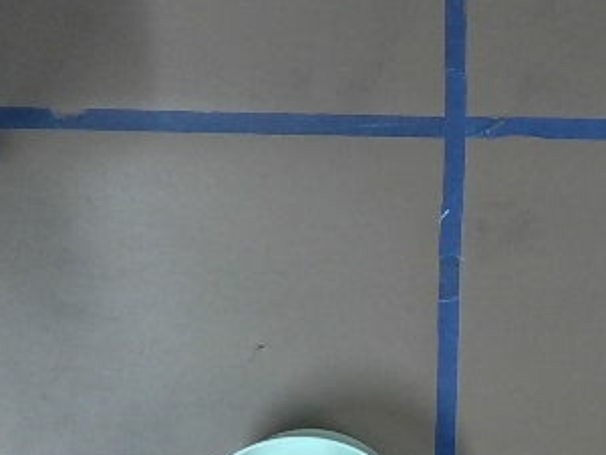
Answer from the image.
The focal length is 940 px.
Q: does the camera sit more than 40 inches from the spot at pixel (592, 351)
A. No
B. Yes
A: A. No
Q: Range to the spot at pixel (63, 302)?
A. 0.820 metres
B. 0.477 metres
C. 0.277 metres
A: B. 0.477 metres
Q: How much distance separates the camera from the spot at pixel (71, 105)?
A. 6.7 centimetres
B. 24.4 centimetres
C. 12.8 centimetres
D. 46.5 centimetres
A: D. 46.5 centimetres
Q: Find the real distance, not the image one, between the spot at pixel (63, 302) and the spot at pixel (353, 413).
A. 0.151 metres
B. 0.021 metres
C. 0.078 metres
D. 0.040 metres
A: A. 0.151 metres
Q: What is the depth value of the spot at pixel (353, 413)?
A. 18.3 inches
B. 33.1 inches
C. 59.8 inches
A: A. 18.3 inches
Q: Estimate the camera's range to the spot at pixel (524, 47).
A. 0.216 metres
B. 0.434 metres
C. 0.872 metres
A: B. 0.434 metres
